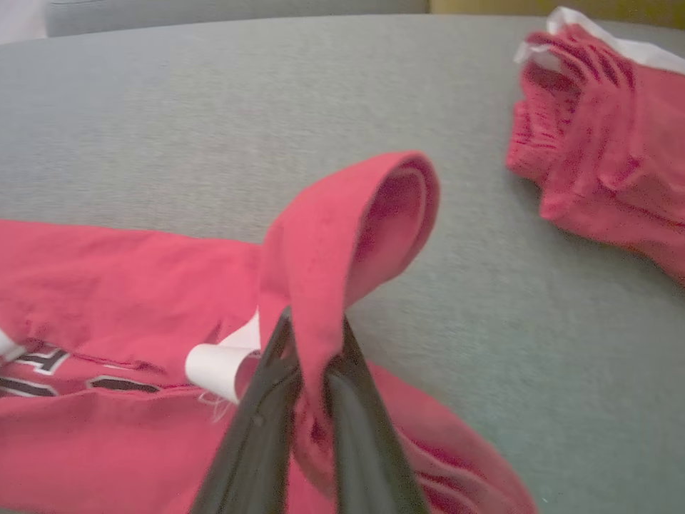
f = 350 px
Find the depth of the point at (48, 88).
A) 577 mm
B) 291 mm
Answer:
B
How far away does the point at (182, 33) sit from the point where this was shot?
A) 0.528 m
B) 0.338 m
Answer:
B
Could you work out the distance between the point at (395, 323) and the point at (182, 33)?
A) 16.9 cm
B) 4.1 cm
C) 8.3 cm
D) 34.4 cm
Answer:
D
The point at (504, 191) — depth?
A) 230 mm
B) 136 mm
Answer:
A
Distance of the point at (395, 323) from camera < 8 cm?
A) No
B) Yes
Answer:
A
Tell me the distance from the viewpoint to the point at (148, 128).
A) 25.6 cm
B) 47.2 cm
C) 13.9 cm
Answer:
A
